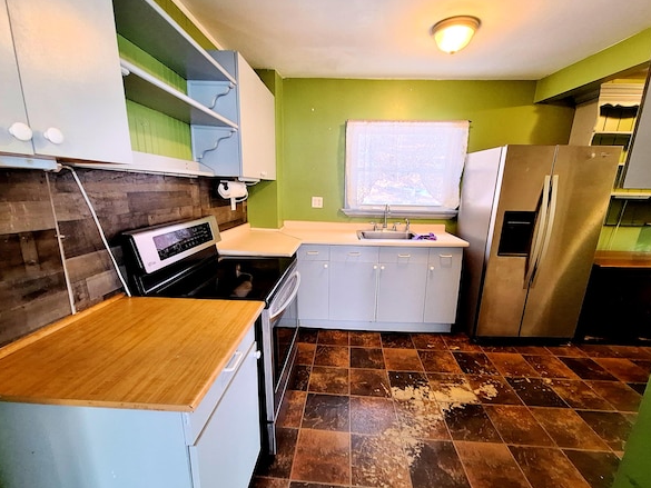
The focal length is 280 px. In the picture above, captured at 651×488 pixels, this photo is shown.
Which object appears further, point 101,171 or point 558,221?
point 558,221

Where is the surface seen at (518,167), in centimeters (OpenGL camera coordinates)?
(147, 58, -214)

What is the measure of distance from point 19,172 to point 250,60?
207 centimetres

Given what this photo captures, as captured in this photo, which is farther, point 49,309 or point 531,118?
point 531,118

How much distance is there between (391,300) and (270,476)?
163 cm

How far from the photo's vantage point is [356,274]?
2.54 meters

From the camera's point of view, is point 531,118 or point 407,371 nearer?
point 407,371

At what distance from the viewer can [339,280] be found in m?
2.56

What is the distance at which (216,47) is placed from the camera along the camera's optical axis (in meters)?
2.06

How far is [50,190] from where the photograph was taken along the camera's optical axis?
3.15 ft

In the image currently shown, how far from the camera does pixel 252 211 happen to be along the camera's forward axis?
9.32ft

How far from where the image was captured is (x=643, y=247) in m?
2.71

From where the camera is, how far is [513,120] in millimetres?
2764

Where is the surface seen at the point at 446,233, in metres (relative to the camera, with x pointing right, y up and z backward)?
(1.25, 0.10, -2.88)

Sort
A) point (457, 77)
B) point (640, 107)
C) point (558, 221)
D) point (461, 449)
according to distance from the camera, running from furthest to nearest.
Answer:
point (457, 77) > point (558, 221) > point (461, 449) > point (640, 107)

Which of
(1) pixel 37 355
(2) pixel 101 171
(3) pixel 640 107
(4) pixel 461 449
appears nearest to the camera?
(3) pixel 640 107

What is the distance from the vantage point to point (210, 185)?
2071 mm

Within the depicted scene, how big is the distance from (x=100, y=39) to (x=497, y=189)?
2438 millimetres

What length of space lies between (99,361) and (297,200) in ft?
7.83

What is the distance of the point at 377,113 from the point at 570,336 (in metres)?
2.68

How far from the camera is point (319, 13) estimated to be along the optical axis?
1737 mm

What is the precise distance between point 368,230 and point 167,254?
6.52 feet

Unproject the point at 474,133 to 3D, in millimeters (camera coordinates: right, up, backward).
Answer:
(1479, 1085, -2800)
